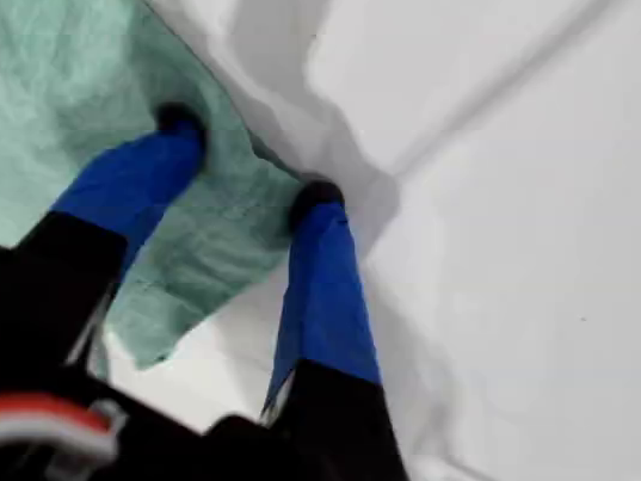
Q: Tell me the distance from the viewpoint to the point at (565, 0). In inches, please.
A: around 7.4 in
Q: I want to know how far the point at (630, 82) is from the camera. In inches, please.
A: around 7.7 in
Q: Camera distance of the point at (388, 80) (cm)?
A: around 21.2 cm
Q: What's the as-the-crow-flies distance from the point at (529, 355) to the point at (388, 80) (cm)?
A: around 13.2 cm
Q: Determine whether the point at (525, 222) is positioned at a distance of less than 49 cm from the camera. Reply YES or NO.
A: YES
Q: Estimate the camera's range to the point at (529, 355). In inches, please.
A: around 10.0 in
